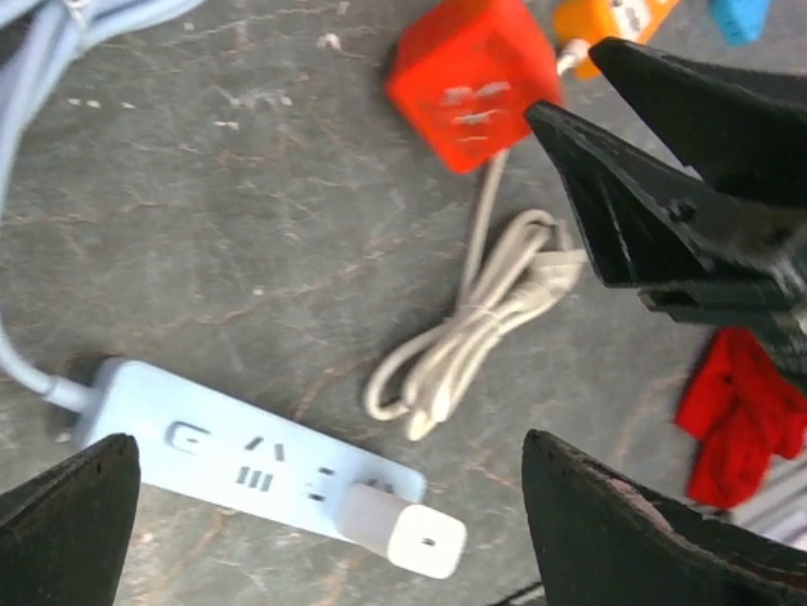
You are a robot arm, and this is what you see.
The white plug located at x=408, y=533 stays still: does the gripper need to go right to line up with it?
Answer: Yes.
So in this shot, is the white power strip located at x=227, y=453 right or left of the red plastic cube socket located at x=471, y=75?
Answer: left
If the robot picked up the white power strip located at x=227, y=453 and carried it over to the red plastic cube socket located at x=471, y=75, would it move up or down in the image?
Answer: up
For the white plug located at x=408, y=533 to reach the red plastic cube socket located at x=471, y=75, which vertical direction in the image does it need to move?
Answer: up
